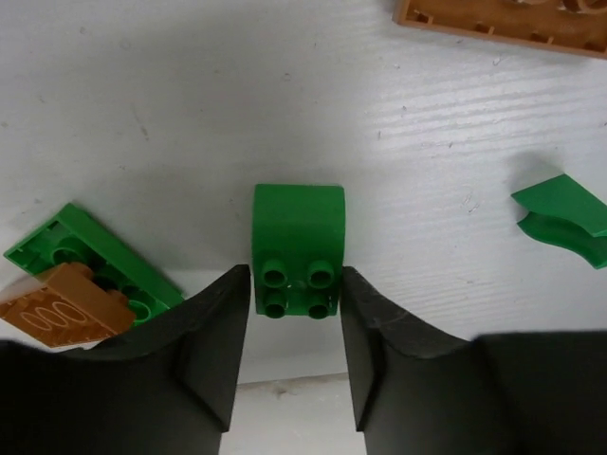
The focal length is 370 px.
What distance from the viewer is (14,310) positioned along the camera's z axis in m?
0.15

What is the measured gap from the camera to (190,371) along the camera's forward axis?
72mm

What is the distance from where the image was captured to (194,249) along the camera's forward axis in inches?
5.84

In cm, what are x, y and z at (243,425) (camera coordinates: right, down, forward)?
(-3.8, 11.7, 22.4)

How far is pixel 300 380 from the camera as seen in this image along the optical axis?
7.88 inches

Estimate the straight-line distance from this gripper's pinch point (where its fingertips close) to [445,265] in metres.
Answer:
0.06

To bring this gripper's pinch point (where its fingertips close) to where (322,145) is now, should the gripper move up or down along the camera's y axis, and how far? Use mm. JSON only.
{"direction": "up", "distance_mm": 45}

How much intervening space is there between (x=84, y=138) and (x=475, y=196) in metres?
0.14

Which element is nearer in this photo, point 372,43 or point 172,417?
point 172,417

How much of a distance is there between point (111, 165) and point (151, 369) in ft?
0.31

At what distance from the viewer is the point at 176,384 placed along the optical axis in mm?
66

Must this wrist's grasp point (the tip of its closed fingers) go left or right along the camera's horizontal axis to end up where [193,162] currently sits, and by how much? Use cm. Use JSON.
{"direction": "left", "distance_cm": 3.3}

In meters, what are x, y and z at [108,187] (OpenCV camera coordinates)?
(-0.071, -0.016, 0.132)

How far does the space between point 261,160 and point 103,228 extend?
68mm

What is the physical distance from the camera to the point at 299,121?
0.390 feet

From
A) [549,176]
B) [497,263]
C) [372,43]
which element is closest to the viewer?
[372,43]

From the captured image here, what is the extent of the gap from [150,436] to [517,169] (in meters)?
0.13

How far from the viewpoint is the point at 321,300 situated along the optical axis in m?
0.14

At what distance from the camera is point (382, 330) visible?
0.08m

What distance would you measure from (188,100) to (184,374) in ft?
0.27

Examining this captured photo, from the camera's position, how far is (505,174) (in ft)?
0.43

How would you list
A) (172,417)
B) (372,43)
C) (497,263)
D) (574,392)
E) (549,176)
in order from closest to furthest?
1. (574,392)
2. (172,417)
3. (372,43)
4. (549,176)
5. (497,263)

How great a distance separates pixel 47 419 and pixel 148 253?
0.384 feet

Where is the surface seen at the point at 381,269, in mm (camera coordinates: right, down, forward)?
(32, 15, 156)

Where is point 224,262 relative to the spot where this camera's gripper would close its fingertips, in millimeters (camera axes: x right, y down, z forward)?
(-28, -4, 3)

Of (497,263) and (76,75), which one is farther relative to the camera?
(497,263)

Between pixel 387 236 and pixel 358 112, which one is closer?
pixel 358 112
